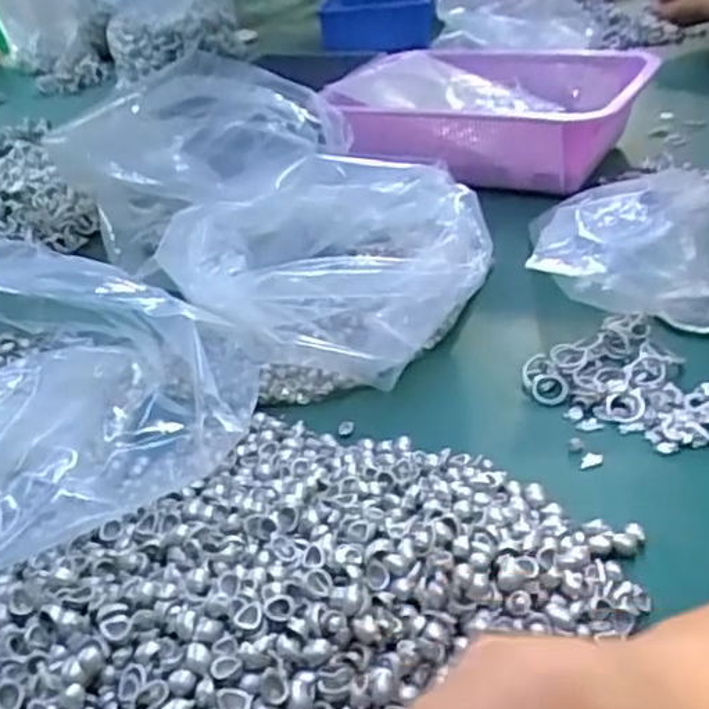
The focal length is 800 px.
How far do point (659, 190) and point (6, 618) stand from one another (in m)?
0.469

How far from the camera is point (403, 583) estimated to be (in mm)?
341

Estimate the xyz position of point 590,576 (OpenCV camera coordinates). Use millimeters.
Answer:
(105, 99, 355)

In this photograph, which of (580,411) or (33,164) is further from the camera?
(33,164)

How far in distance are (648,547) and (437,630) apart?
0.381 feet

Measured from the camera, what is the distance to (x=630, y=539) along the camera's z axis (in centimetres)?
37.5

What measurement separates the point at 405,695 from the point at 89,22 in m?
1.331

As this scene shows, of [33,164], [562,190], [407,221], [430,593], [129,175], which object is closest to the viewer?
[430,593]

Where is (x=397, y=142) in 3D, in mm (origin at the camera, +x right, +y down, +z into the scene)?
(40, -198, 749)

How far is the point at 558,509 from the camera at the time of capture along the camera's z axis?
394 mm

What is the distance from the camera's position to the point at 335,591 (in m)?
0.326

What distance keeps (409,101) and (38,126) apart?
21.71 inches

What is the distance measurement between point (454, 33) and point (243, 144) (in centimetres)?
34.4

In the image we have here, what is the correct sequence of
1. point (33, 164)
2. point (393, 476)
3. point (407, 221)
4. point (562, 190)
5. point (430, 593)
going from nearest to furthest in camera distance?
point (430, 593)
point (393, 476)
point (407, 221)
point (562, 190)
point (33, 164)

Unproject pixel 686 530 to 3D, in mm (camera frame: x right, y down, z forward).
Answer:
(157, 84, 379)

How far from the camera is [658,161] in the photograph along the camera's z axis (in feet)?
2.362

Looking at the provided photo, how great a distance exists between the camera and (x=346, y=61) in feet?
3.242

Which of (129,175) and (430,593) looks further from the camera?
(129,175)

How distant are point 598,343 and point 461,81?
397 millimetres

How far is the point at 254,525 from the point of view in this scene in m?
0.364

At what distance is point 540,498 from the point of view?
40.0 cm

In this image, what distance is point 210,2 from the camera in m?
1.201

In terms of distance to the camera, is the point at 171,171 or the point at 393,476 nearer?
the point at 393,476
